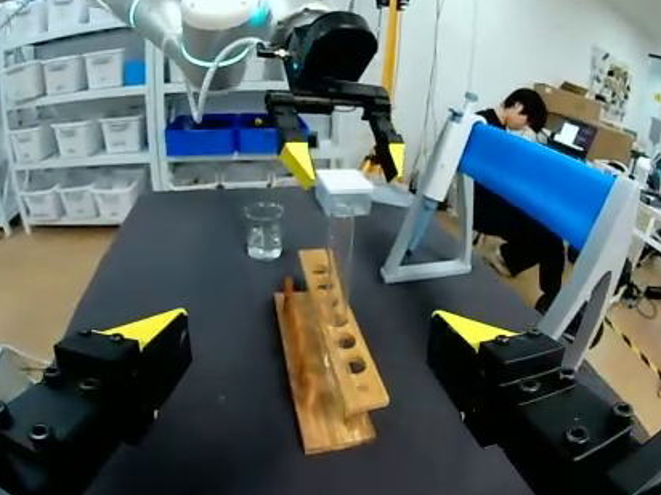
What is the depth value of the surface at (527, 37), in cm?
Maybe 240.6 cm.
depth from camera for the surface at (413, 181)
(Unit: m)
Somewhere near 2.857 m.
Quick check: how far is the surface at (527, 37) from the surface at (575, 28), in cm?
Roughly 93.0 cm.
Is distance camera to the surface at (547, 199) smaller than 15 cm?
No
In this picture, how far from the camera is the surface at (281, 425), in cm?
Somewhere near 30.9 cm.
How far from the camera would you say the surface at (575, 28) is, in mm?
Around 2434 mm.
